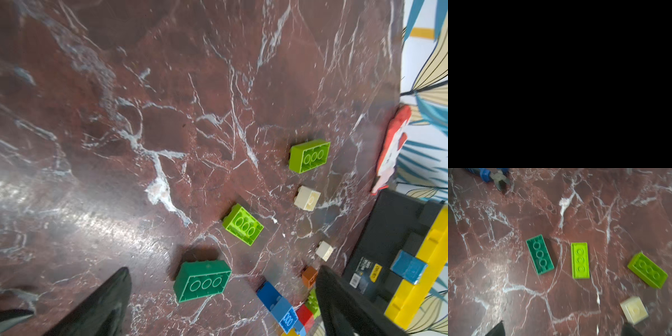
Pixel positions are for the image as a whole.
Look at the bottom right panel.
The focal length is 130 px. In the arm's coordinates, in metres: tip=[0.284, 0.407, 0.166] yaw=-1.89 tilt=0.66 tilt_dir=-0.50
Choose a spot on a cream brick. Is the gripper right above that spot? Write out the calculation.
Cream brick: pixel (634, 309)
Spot straight below the gripper: (551, 300)
Error right in the picture ≈ 0.149 m
Error up in the picture ≈ -0.011 m
Picture right, in the arm's axes = (cos(yaw), sin(yaw)) = (cos(-1.89), sin(-1.89)) = (-0.314, -0.949)
Picture up, in the arm's axes = (-sin(yaw), cos(yaw)) = (0.949, -0.314)
Move = error right × picture right + error up × picture up = 0.149 × (-0.314, -0.949) + (-0.011) × (0.949, -0.314) = (-0.057, -0.138) m
New position = tip + move = (0.284, 0.407) + (-0.057, -0.138) = (0.227, 0.269) m
Length of the move = √((-0.057)² + (-0.138)²) = 0.149 m
Lined up (within 0.02 m)? 0.149 ≥ 0.02, so no
